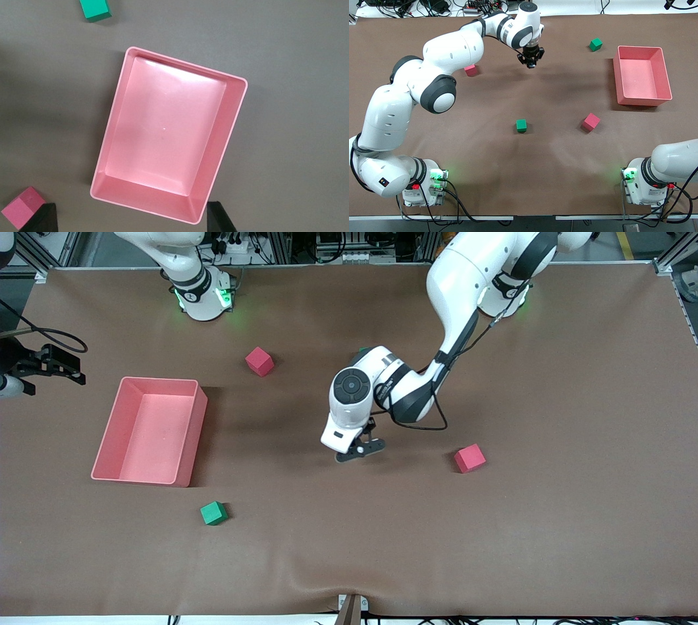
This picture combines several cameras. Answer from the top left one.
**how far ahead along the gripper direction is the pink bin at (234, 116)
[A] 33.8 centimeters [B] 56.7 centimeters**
[A]

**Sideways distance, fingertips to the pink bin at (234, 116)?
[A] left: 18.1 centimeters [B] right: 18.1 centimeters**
[B]

